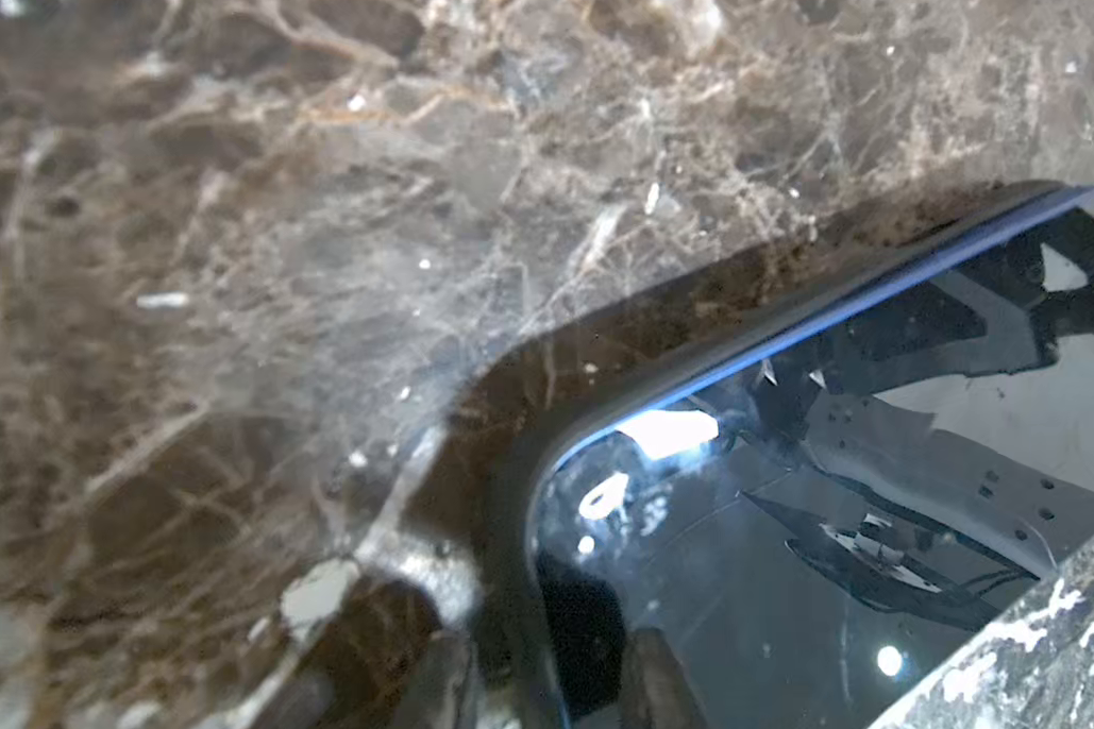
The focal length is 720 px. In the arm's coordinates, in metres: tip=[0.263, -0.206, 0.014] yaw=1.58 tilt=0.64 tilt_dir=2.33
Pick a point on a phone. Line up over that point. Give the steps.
Phone: pixel (827, 486)
Going straight down, the gripper lands at: (539, 680)
Gap right in the image ≈ 0.052 m
Gap up in the image ≈ 0.017 m
Image right, in the arm's axes = (cos(yaw), sin(yaw)) = (cos(1.58), sin(1.58)) = (-0.009, 1.000)
Image up, in the arm's axes = (-sin(yaw), cos(yaw)) = (-1.000, -0.009)
Move = gap right · image right + gap up · image up = 0.052 · (-0.009, 1.000) + 0.017 · (-1.000, -0.009) = (-0.017, 0.052) m
Goal = tip + move = (0.263, -0.206) + (-0.017, 0.052) = (0.246, -0.154) m
Distance to move = √((-0.017)² + 0.052²) = 0.055 m
Lined up to begin with (within 0.02 m)? 0.055 ≥ 0.02, so no
